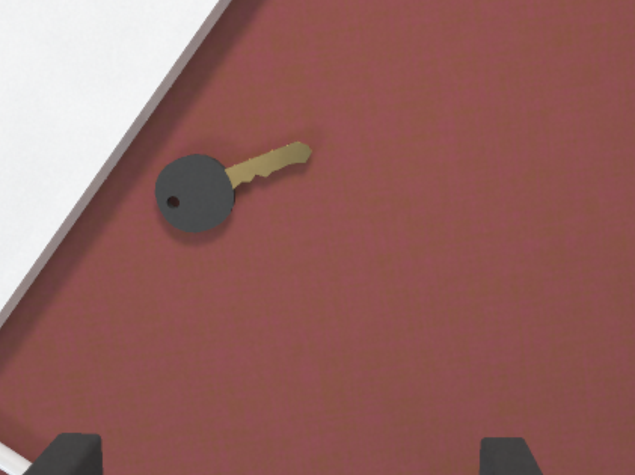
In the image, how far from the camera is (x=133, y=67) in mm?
198

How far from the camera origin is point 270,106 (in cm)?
20.2

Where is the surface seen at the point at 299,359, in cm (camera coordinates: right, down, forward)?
(-0.6, 4.0, 22.1)

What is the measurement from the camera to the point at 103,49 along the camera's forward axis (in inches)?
7.75

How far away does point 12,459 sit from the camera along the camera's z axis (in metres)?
0.23

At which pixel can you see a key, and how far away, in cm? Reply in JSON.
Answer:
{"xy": [214, 184], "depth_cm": 20.5}

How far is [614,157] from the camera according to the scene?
20.3 centimetres

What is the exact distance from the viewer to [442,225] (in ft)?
0.69

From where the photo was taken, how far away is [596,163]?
0.20 m

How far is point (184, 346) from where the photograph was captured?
221 millimetres

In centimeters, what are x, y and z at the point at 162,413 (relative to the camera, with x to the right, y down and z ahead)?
(-5.2, 5.9, 22.6)
